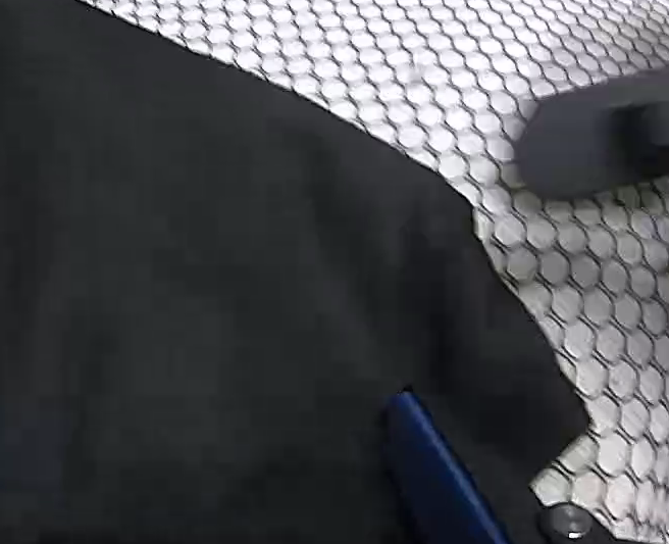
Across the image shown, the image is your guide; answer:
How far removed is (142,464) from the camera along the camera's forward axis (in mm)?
132

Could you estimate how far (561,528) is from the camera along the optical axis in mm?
86

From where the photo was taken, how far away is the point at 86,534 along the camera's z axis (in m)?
0.12

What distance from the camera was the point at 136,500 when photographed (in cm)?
12.7
